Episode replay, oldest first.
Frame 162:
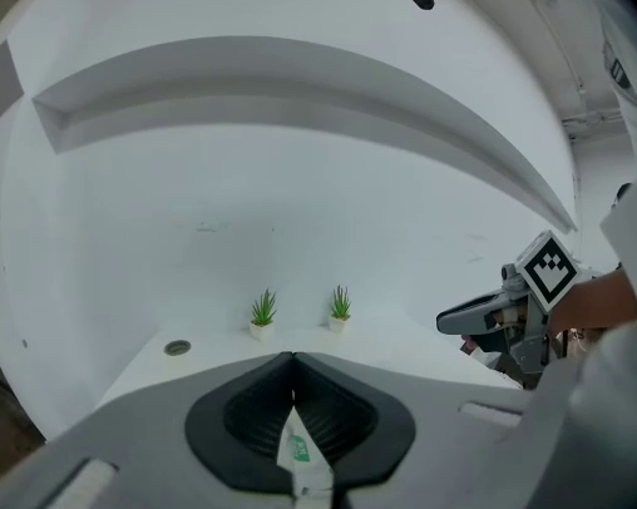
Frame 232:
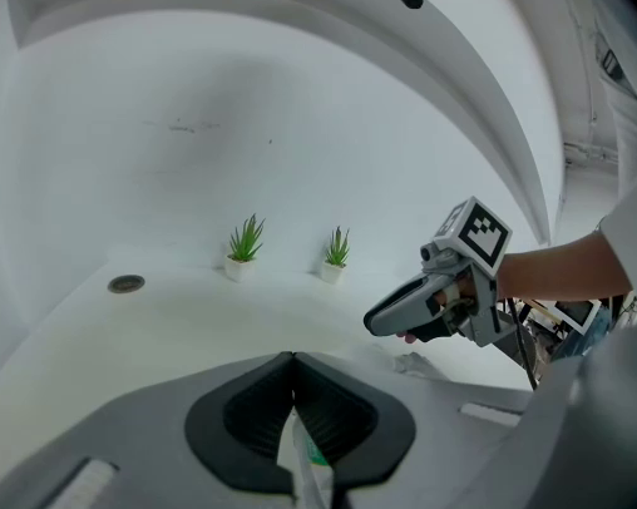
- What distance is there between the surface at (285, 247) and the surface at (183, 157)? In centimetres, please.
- 28.6 cm.
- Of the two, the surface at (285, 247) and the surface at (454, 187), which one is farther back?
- The surface at (454, 187).
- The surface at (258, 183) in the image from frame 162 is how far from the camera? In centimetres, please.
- 45.9 cm.
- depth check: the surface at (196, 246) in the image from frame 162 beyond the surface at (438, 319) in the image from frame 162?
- Yep.
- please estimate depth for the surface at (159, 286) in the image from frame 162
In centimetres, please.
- 40.0 cm.
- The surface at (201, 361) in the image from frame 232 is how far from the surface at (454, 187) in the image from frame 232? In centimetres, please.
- 87.1 cm.
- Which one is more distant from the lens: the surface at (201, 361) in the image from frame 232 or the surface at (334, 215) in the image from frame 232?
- The surface at (334, 215) in the image from frame 232.
